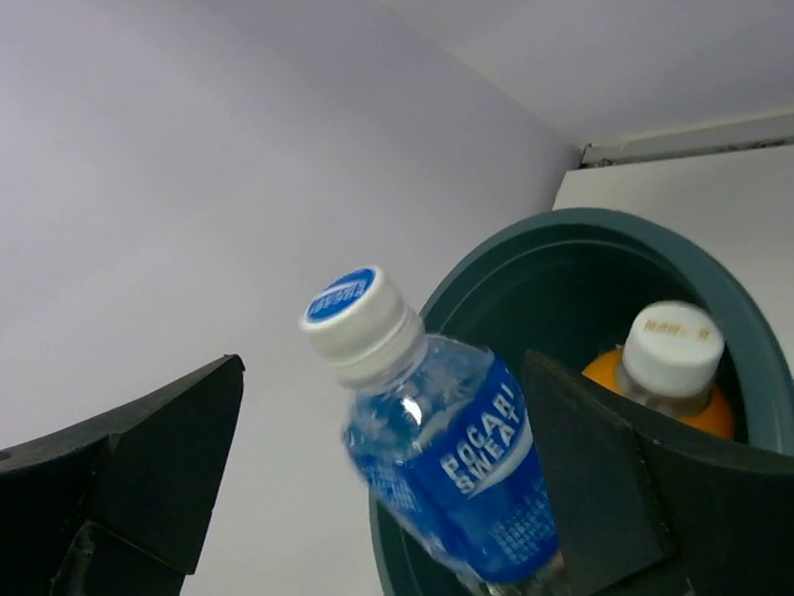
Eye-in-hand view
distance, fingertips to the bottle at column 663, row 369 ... 0.095 m
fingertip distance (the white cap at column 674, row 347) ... 0.099 m
